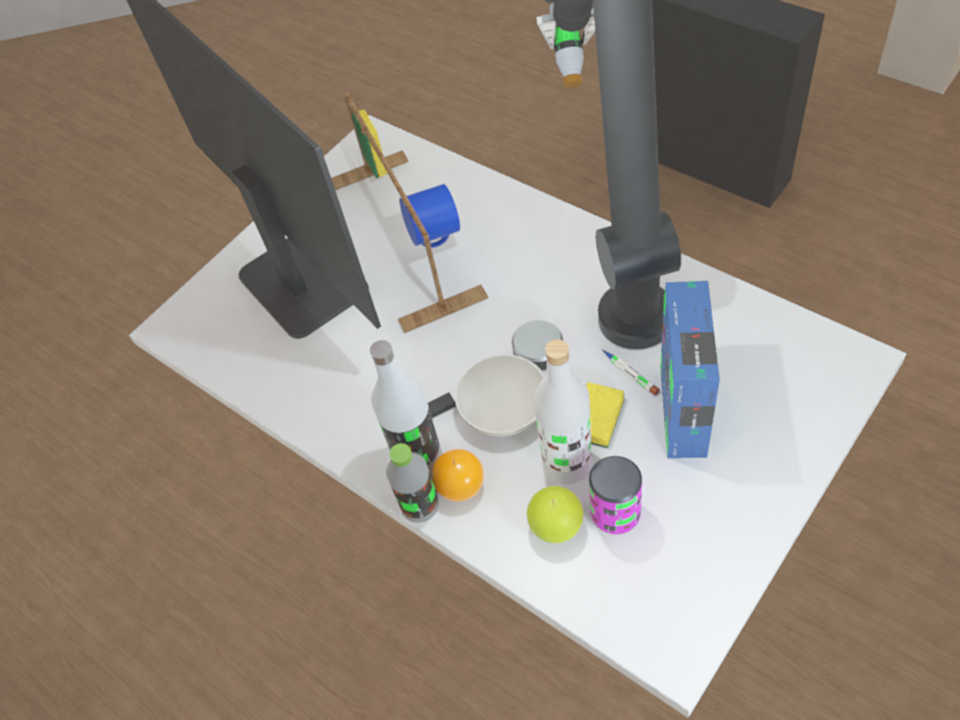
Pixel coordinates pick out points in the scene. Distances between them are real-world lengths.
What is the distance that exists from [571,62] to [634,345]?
0.464m

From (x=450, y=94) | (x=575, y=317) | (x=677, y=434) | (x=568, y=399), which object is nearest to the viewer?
(x=568, y=399)

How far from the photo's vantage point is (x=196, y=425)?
2.725 meters

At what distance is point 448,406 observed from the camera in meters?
1.526

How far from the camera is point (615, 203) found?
1363 millimetres

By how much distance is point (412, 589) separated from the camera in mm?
2362

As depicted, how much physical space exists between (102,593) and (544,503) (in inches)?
62.93

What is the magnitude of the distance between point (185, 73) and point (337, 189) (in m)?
0.434

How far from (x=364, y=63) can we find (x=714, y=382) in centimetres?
270.3

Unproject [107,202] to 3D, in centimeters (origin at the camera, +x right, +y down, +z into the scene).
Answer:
(-130.4, -55.1, 331.5)

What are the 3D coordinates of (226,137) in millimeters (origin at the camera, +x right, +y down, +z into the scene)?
(-405, -356, 1514)

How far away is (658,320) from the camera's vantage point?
1546 millimetres

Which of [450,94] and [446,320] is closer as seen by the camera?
[446,320]

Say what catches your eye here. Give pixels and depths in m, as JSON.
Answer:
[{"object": "sponge", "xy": [367, 147], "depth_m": 1.736}]

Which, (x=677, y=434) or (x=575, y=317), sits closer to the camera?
(x=677, y=434)

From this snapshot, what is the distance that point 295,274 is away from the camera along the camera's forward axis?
166.4cm

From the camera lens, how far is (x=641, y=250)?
1.403 metres

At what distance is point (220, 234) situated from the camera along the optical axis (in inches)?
124.33
